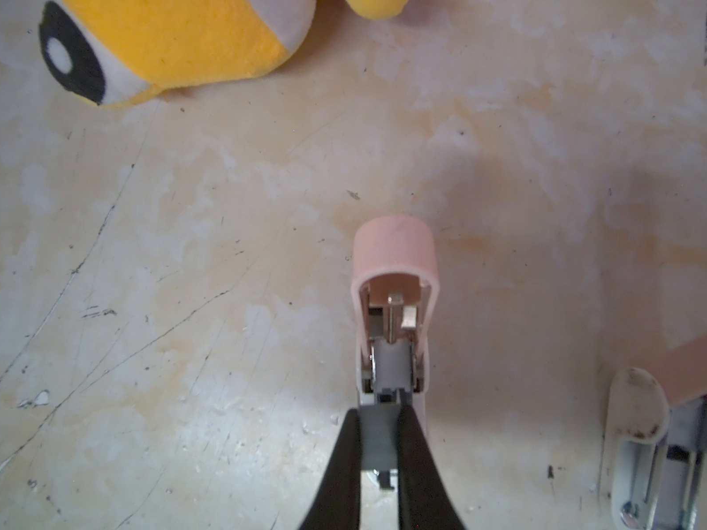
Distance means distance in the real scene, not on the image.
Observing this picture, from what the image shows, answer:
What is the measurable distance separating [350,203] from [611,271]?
122 mm

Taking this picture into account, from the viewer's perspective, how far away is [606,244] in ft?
0.415

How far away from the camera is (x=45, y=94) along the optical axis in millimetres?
159

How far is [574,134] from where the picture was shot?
0.428ft

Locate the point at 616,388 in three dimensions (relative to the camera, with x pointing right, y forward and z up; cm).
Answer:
(11.4, 12.1, -5.0)

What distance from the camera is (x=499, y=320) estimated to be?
13.0cm

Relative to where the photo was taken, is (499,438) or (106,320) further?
(106,320)

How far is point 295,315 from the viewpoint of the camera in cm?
14.0

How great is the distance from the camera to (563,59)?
0.435 feet

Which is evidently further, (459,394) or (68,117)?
(68,117)

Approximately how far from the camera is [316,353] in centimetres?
13.8

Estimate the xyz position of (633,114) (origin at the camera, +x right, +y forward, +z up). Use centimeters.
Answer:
(13.1, 12.8, 6.6)

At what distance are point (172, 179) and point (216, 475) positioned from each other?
0.428ft

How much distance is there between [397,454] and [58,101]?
0.709ft

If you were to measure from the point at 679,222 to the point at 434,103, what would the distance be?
0.404 feet

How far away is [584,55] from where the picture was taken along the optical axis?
13.1 cm

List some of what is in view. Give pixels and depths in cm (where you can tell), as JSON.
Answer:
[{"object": "staples", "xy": [378, 443], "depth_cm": 8.5}, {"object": "open stapler", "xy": [394, 256]}, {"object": "toy", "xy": [165, 41], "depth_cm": 10.1}]

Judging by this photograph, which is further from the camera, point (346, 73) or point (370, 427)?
point (346, 73)
